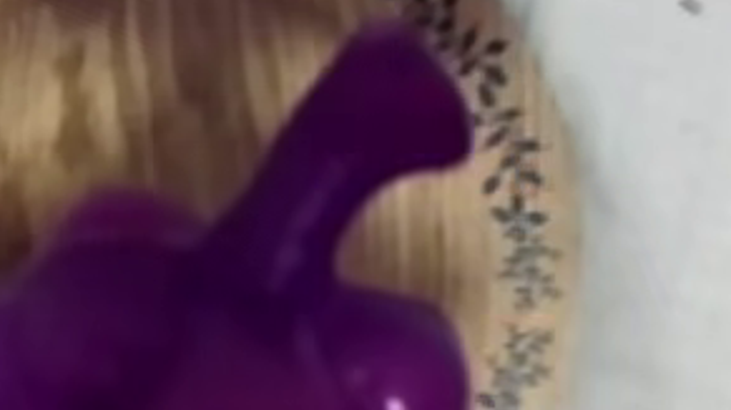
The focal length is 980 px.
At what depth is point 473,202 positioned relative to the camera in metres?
0.331

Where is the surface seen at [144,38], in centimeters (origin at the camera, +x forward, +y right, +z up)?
(33.6, -7.7, 5.9)

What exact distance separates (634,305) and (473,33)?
4.35 inches

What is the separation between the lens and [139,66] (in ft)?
1.104

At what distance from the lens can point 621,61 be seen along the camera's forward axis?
341mm

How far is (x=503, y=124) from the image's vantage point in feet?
1.077

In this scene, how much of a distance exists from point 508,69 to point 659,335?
0.109m

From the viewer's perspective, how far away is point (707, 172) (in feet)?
1.119

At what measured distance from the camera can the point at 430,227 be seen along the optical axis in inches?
13.10

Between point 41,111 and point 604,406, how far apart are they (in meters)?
0.228

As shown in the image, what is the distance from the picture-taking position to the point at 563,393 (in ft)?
1.116

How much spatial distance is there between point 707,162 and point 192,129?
185mm

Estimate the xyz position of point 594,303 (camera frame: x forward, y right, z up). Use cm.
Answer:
(34.0, 8.2, -3.3)

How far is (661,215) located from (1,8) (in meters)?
0.249

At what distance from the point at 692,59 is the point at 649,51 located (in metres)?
0.017

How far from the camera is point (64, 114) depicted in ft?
1.106

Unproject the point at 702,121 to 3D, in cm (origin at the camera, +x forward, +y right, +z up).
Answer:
(34.1, 12.3, 3.2)

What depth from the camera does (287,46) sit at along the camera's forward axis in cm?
33.4
